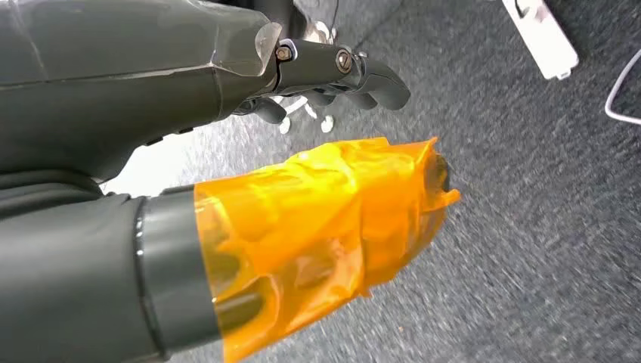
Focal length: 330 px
(1) The spot at pixel x=591, y=327 is how far from the camera, in cm? Reply in plain English.
Solution: I'd estimate 45.4cm.
(2) What's the camera depth reading for the spot at pixel x=537, y=296, in cm? Reply in plain English.
Solution: Looks like 50.7cm.
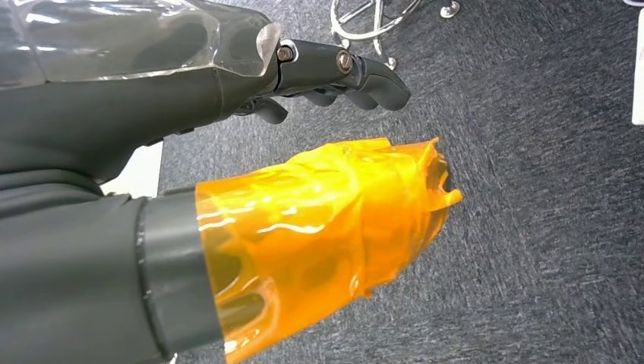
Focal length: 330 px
(3) The spot at pixel x=563, y=127 is how far from the camera, in cm? Reply in plain English.
Solution: I'd estimate 62.5cm.
(4) What's the camera depth reading for the spot at pixel x=494, y=274, in cm? Reply in plain English.
Solution: Looks like 61.9cm.
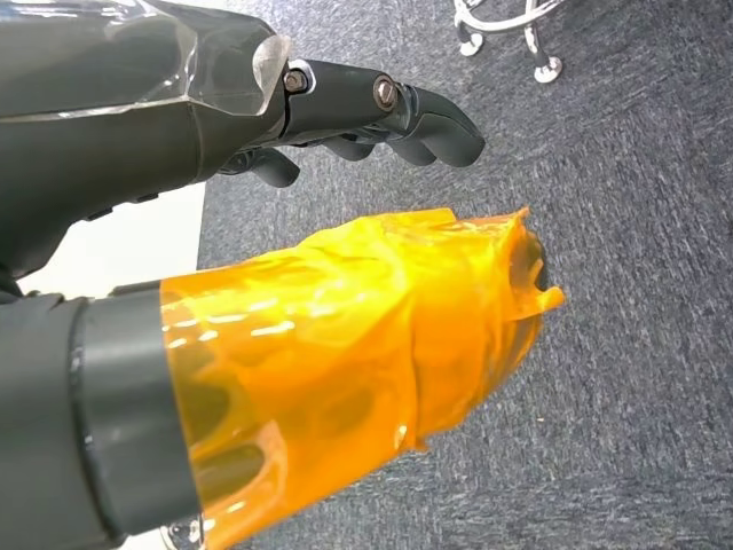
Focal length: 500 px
(5) The spot at pixel x=629, y=403 is how far from the camera, in cm? Reply in plain English.
Solution: I'd estimate 62.7cm.
(6) What's the camera depth reading for the spot at pixel x=723, y=419, in cm? Reply in plain English.
Solution: Looks like 56.1cm.
